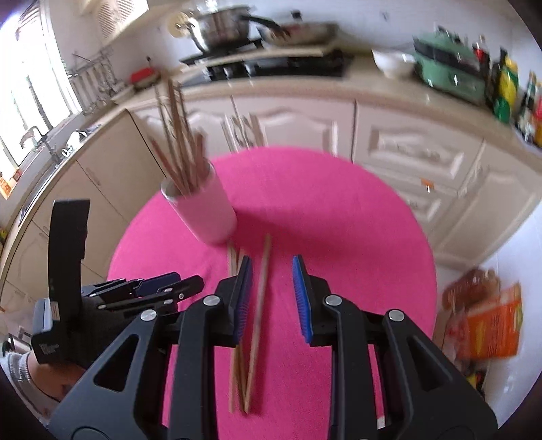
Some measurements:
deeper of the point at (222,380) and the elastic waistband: No elastic waistband in view.
foreground pick, the point at (165,53) vs the point at (350,76): The point at (350,76).
white bowl position in the image: (393,63)
cup pixel: (210,213)
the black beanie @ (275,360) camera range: No black beanie visible.
pixel of the loose chopsticks: (259,298)
